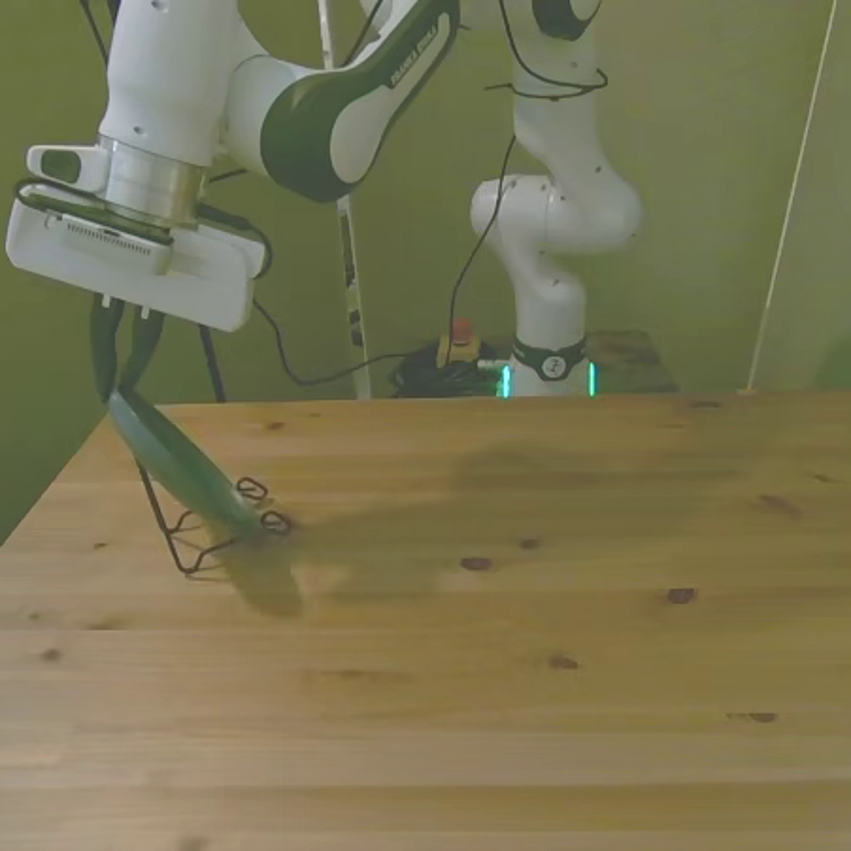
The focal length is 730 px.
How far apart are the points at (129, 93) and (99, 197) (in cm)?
8.8
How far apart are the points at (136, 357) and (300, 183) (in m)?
0.211
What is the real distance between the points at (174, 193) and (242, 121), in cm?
8.2
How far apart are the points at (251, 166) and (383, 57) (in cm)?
14.3
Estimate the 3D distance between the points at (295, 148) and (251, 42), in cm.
11.5
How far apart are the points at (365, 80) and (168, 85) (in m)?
0.150
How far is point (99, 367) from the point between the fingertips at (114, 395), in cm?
3.2
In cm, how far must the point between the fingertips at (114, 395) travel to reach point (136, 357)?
5.0
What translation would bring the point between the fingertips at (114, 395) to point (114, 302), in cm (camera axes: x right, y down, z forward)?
1.8, -7.6, -4.1
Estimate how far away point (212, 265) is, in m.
0.615
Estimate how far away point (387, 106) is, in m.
0.619
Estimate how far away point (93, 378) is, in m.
0.653
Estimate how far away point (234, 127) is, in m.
0.602
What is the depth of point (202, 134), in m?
0.579
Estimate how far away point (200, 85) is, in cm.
55.4
